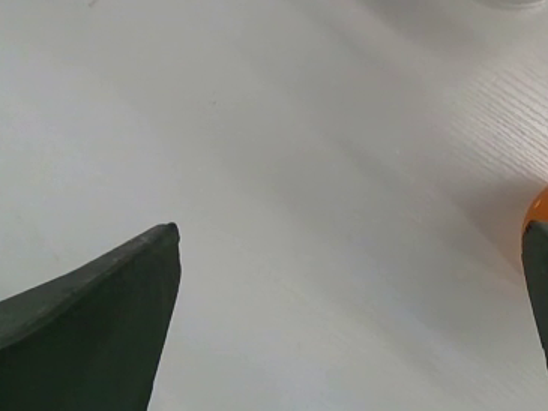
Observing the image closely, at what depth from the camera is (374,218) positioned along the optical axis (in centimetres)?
39.3

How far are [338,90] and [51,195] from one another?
0.207m

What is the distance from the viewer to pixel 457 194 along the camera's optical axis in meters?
0.387

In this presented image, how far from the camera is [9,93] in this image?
428 millimetres

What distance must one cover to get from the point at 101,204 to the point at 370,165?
18.4 centimetres

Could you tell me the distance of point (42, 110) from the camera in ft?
1.394

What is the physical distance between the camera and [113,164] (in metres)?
0.417

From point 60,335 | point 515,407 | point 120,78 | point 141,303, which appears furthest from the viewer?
point 120,78

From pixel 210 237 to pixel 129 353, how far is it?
0.927 feet

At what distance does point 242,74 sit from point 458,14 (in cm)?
15.8

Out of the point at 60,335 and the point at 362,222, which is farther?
the point at 362,222

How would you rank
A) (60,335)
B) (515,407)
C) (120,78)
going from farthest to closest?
(120,78) > (515,407) > (60,335)

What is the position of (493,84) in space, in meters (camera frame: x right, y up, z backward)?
(0.152, 0.084, -0.387)

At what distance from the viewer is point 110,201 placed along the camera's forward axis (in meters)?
0.415

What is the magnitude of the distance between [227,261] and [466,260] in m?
0.160

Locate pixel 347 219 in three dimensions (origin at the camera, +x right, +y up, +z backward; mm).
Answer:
(50, -9, -395)

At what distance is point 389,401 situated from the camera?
1.265 feet

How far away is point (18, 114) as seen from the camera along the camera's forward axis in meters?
0.427

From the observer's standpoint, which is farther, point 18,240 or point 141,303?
point 18,240

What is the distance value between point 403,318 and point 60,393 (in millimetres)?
316

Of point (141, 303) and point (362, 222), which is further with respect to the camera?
point (362, 222)

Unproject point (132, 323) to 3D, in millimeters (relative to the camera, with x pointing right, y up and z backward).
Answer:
(-28, -23, -125)

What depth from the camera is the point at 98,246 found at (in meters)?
0.415
